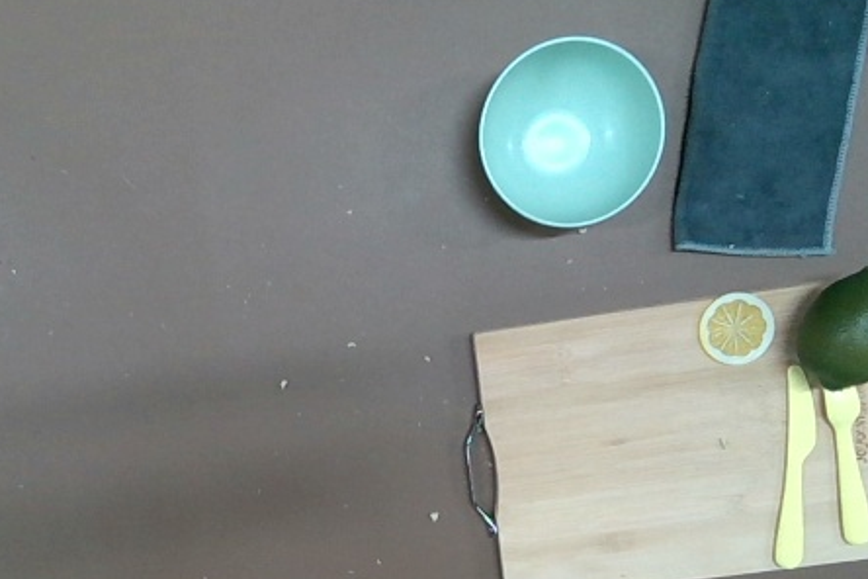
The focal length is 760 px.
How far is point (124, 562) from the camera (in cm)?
68.0
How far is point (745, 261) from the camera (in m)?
0.606
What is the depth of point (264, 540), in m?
0.669
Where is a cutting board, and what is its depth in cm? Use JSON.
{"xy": [638, 448], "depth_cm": 62.5}
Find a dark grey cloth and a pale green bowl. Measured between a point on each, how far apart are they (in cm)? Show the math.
Dark grey cloth: pixel (777, 73), depth ≈ 57.7 cm
Pale green bowl: pixel (573, 122), depth ≈ 58.5 cm
Gap in the image plane ≈ 15.9 cm
Depth gap = 58.5 - 57.7 = 0.8 cm
Distance = √(gap in the image plane² + depth gap²) = √(15.9² + 0.8²) = 15.9 cm
